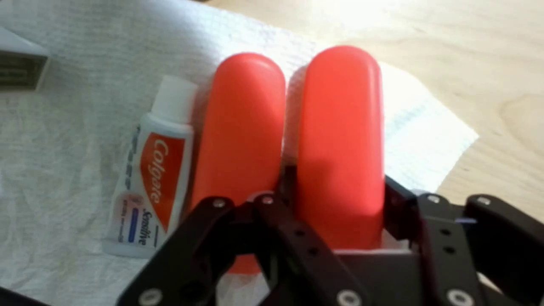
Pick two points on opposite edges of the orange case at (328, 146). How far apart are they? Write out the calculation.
Real size ≈ 3.8 cm
Opposite edges: (298, 146), (382, 148)
Size in the image = √((382 - 298)² + (148 - 146)²) = 84 px
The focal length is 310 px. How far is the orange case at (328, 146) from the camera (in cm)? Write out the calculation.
Depth = focal length × real size / size in the image = 310 × 3.8 / 84 = 14.0 cm
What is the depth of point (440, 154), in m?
0.181
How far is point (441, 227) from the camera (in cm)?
9.9
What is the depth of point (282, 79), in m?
0.152
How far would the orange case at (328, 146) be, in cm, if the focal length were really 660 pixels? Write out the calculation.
Depth = focal length × real size / size in the image = 660 × 3.8 / 84 = 29.9 cm
